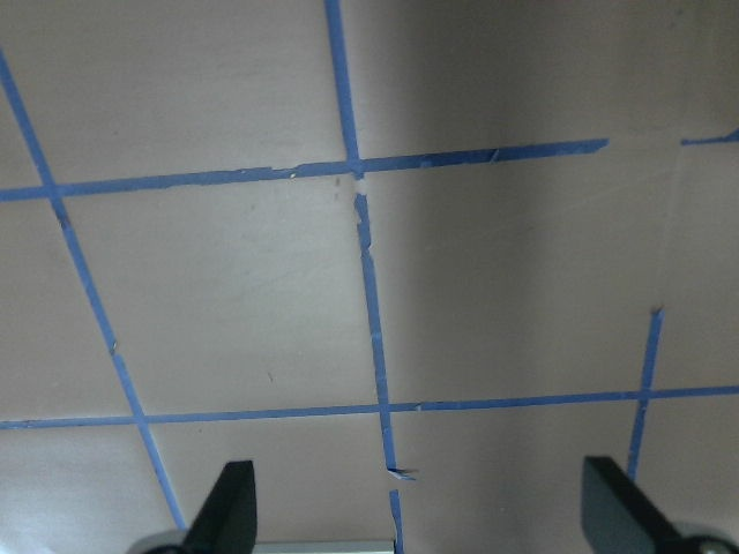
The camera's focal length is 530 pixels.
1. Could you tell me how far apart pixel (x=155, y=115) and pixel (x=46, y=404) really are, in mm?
Estimated: 319 millimetres.
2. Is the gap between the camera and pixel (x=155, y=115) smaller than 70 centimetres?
yep
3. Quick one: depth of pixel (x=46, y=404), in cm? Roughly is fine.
52 centimetres, roughly.
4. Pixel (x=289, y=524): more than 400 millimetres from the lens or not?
yep
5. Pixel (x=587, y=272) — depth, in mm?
Approximately 427 millimetres.
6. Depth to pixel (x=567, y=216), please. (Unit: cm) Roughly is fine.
Around 41 centimetres.
